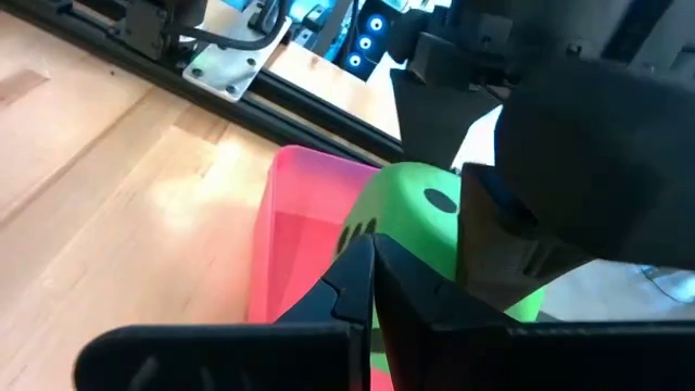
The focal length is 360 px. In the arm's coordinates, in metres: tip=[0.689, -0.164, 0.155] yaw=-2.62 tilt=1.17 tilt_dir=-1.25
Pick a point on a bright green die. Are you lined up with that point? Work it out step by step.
Bright green die: at (406, 205)
Where the gripper would land if lowered vertically: (378, 252)
Error right in the picture ≈ 0.022 m
Error up in the picture ≈ 0.036 m
Picture right, in the arm's axes = (cos(yaw), sin(yaw)) = (cos(-2.62), sin(-2.62)) = (-0.867, -0.498)
Picture up, in the arm's axes = (-sin(yaw), cos(yaw)) = (0.498, -0.867)
Move = error right * picture right + error up * picture up = 0.022 * (-0.867, -0.498) + 0.036 * (0.498, -0.867) = (-0.001, -0.042) m
New position = tip + move = (0.689, -0.164) + (-0.001, -0.042) = (0.688, -0.206) m
Distance to move = sqrt((-0.001)^2 + (-0.042)^2) = 0.042 m
Lined up (within 0.02 m)? 0.042 >= 0.02, so no
